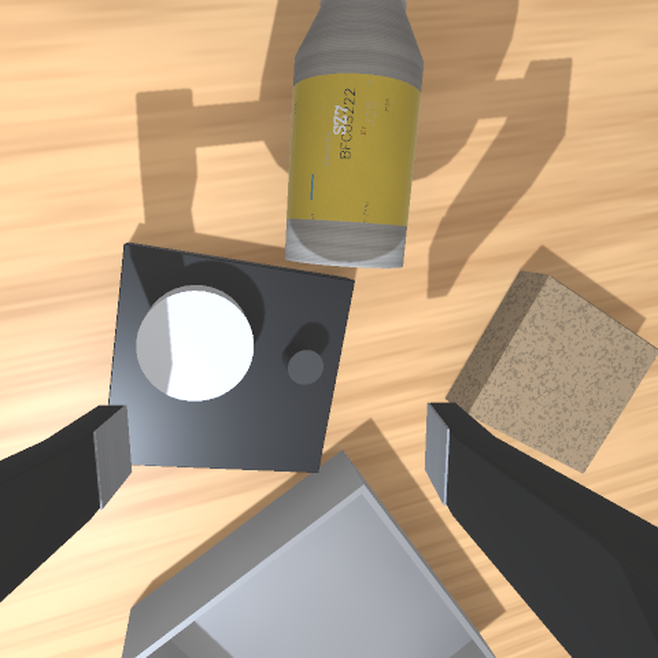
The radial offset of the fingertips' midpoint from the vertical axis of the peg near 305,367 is 0.8 inches.
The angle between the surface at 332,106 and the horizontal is 36 deg.
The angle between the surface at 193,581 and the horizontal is 90 deg.
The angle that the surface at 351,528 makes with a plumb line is 90 deg.
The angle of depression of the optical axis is 70 deg.
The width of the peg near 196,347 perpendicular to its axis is 1.6 inches.
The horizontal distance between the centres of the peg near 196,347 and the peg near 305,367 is 1.7 inches.
